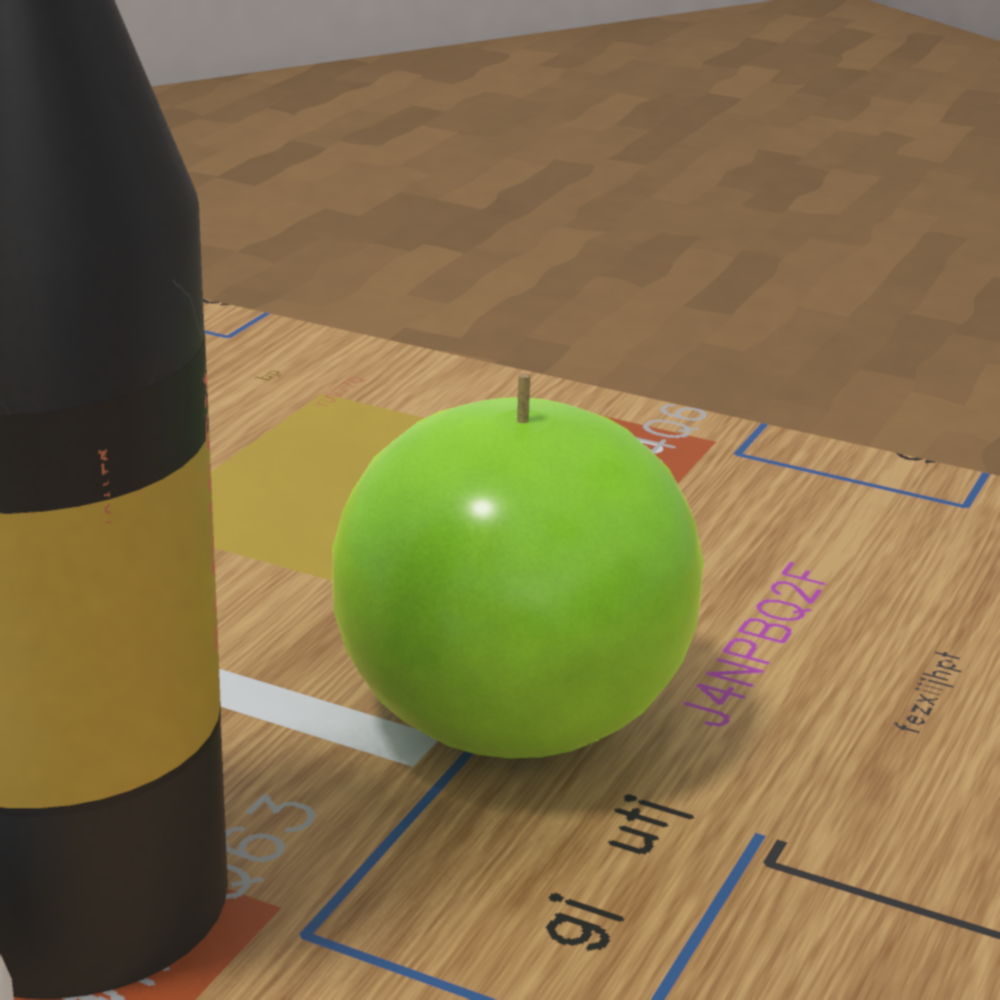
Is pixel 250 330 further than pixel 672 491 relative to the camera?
Yes

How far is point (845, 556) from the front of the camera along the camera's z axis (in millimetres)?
510

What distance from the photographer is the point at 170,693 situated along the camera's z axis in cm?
34.0

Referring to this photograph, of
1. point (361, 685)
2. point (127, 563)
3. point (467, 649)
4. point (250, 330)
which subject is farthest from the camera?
point (250, 330)

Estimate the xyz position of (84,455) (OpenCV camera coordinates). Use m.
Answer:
(-0.065, -0.007, 0.310)

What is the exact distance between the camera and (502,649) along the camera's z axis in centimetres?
38.6

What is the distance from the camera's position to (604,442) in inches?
15.92

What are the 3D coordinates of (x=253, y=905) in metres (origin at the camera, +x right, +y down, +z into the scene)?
(-0.047, 0.077, 0.380)

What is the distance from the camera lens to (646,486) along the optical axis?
1.317 feet

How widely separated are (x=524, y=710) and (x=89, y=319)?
133mm

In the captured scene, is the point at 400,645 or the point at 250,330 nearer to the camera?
the point at 400,645

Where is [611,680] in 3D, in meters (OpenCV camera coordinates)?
(0.022, 0.036, 0.394)

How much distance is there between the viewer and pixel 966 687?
45.6cm

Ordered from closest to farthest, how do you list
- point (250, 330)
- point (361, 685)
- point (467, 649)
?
point (467, 649) → point (361, 685) → point (250, 330)

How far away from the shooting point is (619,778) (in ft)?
1.380

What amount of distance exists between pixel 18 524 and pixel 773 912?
16.5 cm

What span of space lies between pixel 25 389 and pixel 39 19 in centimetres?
5.5

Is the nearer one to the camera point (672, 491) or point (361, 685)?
point (672, 491)

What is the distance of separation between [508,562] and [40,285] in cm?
12.1

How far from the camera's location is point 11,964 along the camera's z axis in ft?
1.155

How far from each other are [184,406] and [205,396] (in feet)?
0.037

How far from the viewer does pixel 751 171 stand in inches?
108.53

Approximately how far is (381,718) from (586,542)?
0.078 metres
